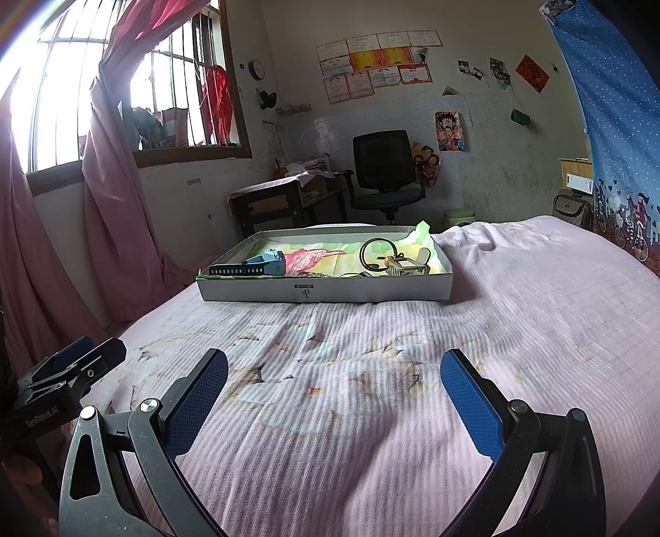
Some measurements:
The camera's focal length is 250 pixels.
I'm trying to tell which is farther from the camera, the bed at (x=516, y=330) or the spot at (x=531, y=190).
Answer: I think the spot at (x=531, y=190).
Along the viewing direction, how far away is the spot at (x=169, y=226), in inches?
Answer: Somewhere near 33.1 inches.
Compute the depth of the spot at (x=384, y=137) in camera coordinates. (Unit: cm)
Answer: Around 174.8 centimeters.
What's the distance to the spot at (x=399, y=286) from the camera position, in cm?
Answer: 28.9 centimeters or so.
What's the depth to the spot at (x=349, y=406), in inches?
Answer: Roughly 6.1 inches.
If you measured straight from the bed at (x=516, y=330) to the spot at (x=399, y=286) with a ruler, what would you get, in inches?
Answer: They're about 5.7 inches apart.
